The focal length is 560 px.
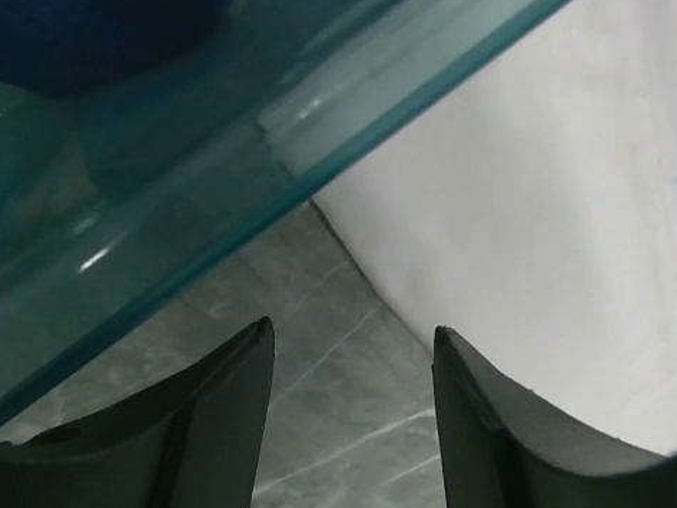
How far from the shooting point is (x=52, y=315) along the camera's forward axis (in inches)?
5.76

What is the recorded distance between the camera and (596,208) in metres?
0.204

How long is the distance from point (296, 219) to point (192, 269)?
0.033 meters

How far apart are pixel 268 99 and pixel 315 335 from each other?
0.079m

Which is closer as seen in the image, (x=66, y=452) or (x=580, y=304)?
(x=66, y=452)

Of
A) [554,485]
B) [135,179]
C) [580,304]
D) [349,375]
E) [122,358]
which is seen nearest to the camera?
[554,485]

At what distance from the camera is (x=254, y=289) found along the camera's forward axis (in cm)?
17.0

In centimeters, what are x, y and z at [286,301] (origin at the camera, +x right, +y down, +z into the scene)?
(-1.6, 1.5, 17.6)

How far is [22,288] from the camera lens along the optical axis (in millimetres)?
141

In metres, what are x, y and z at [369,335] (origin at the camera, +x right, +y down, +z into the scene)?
(0.011, 0.028, 0.193)

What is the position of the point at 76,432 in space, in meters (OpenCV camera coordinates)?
(-0.035, 0.024, 0.076)

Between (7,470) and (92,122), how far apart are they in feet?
0.339

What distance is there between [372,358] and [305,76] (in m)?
0.101

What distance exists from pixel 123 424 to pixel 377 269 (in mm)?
111

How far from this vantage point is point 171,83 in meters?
0.135

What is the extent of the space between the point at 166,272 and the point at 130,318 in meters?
0.017

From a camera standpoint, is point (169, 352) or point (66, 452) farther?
point (169, 352)

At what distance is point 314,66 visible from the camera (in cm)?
14.2

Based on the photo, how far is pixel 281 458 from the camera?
0.203 m

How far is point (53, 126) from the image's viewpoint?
13.0cm

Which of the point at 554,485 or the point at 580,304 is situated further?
the point at 580,304

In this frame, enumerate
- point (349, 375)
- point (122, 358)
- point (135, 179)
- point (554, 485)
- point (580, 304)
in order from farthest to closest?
point (580, 304), point (349, 375), point (122, 358), point (135, 179), point (554, 485)

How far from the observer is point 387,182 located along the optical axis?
169 mm
